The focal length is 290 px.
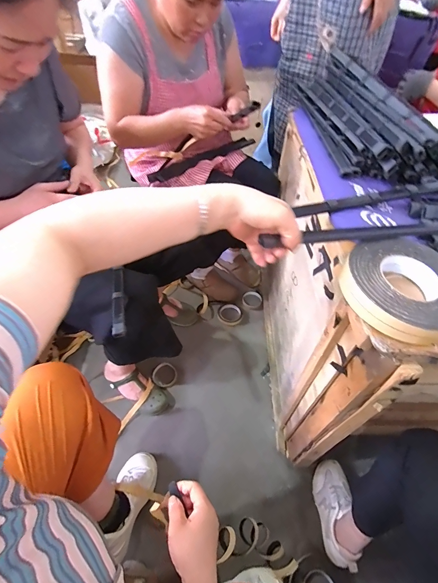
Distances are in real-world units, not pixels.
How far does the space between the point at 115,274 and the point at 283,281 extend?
491 mm

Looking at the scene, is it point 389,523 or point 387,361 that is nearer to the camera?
point 387,361

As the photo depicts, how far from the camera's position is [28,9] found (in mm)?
403

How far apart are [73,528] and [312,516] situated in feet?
2.314

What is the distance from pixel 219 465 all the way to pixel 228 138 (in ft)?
3.678

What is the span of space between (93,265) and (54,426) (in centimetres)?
35.0

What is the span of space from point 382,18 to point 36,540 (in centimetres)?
124.6

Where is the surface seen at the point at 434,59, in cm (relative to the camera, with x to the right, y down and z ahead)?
(110.8, -118.6, 150.7)

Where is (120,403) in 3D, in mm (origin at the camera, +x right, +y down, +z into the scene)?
(-306, 354, 921)

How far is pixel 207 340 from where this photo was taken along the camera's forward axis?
1.072m

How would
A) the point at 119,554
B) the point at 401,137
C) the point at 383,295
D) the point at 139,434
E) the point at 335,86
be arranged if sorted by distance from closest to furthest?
the point at 383,295 → the point at 401,137 → the point at 119,554 → the point at 335,86 → the point at 139,434

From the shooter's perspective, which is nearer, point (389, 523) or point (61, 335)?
point (389, 523)

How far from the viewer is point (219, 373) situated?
3.256ft

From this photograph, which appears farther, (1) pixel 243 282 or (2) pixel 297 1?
(1) pixel 243 282

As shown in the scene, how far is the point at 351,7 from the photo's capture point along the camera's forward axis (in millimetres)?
783

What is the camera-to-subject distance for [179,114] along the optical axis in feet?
2.579

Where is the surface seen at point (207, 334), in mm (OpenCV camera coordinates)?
(-42, 162, 1086)

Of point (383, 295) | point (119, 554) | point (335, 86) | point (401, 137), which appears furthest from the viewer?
point (335, 86)

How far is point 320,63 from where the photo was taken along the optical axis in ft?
2.919

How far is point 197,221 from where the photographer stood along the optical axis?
340 mm

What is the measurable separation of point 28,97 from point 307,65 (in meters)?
0.785

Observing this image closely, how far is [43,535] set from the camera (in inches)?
8.64

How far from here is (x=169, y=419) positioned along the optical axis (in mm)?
892
